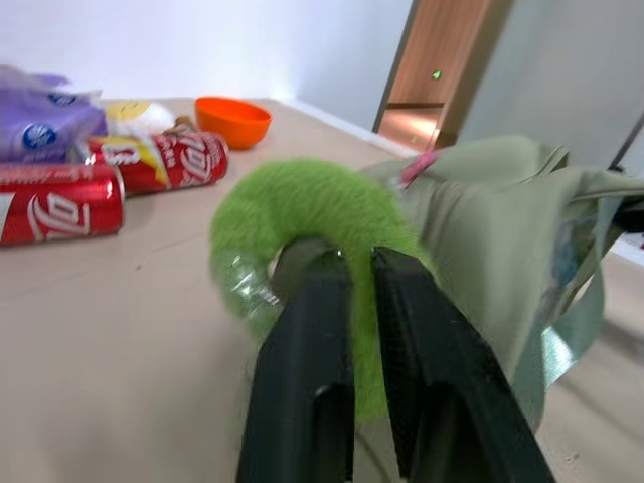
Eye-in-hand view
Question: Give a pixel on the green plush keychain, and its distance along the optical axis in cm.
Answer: (301, 216), 11.2 cm

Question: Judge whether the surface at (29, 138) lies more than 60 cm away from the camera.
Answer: no

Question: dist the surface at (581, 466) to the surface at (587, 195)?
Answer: Looks like 16.5 cm.

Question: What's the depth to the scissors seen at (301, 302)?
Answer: I can't see the scissors here.

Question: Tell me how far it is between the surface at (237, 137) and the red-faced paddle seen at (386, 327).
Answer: This photo doesn't show any red-faced paddle.

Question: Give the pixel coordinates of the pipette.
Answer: There isn't a pipette in this view.

